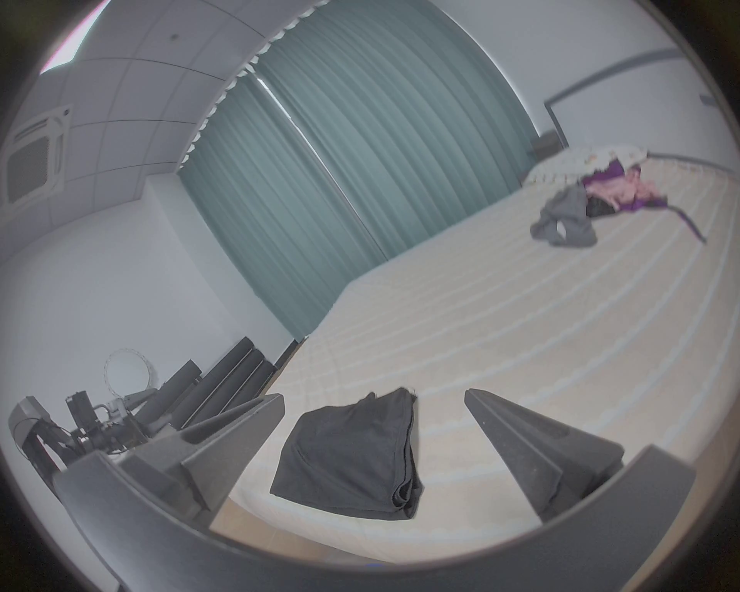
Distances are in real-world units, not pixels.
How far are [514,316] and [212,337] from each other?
2557 mm

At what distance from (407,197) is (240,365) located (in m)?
2.301

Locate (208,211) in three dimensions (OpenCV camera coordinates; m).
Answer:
(-1.973, -1.036, 1.921)

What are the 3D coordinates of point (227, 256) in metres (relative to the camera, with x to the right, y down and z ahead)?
(-1.767, -0.501, 2.141)

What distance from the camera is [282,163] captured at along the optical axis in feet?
5.046

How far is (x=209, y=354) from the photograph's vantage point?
173.7cm

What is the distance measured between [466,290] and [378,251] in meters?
1.305

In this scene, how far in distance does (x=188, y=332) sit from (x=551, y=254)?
274.9 cm

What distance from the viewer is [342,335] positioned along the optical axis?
78.5cm

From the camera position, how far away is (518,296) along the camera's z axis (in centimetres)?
38.0

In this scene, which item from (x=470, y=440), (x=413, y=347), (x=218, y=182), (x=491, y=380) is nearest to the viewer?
(x=470, y=440)

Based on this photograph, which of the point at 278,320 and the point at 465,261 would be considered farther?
the point at 278,320

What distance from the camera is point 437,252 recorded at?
0.987 m

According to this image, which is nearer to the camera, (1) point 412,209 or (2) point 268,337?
(1) point 412,209

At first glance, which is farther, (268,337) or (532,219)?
(268,337)

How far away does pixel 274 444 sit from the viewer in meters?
0.407

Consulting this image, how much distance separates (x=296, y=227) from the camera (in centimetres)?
181.2

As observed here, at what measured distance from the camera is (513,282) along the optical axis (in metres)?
0.425

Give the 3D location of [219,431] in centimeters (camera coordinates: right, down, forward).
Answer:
(-5.0, 4.5, 4.8)

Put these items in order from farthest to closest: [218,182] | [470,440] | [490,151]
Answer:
[218,182] → [490,151] → [470,440]

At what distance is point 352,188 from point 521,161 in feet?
4.710

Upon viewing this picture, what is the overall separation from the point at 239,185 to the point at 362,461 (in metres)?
2.441

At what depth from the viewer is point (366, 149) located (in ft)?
4.518
